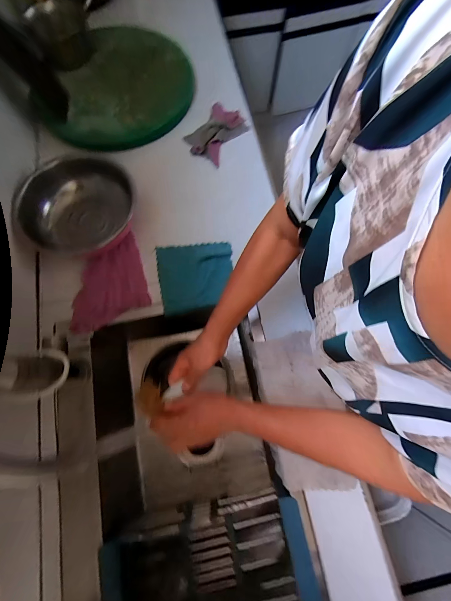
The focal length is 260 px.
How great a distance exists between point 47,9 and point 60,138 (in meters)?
0.304

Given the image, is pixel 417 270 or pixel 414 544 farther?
pixel 414 544

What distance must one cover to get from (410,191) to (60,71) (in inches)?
36.33

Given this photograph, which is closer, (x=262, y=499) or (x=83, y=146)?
(x=262, y=499)

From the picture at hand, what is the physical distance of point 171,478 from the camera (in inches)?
28.28

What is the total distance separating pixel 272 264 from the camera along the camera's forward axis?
404mm

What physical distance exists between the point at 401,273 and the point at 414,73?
11.2 centimetres

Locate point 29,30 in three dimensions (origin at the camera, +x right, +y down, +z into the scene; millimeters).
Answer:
(-477, -658, 627)

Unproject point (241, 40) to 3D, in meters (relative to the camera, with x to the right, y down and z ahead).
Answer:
(0.077, -1.228, 1.223)

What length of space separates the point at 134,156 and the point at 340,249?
0.651 meters

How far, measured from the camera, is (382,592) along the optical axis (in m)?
0.454

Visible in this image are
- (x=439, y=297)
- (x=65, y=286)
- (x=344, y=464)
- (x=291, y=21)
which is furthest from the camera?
(x=291, y=21)

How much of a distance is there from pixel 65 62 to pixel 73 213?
0.468 meters

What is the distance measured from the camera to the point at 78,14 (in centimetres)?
67.8

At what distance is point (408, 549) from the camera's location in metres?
0.713

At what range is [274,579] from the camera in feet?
1.656

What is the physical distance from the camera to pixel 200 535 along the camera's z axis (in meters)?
0.527

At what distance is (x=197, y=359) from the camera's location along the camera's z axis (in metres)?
0.423

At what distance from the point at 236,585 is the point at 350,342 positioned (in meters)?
0.596

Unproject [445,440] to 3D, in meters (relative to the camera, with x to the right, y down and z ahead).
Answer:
(0.164, 0.104, 0.192)

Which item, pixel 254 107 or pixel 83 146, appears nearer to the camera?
pixel 83 146

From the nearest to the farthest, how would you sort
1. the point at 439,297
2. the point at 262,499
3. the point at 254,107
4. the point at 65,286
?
1. the point at 439,297
2. the point at 262,499
3. the point at 65,286
4. the point at 254,107

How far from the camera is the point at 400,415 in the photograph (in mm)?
228
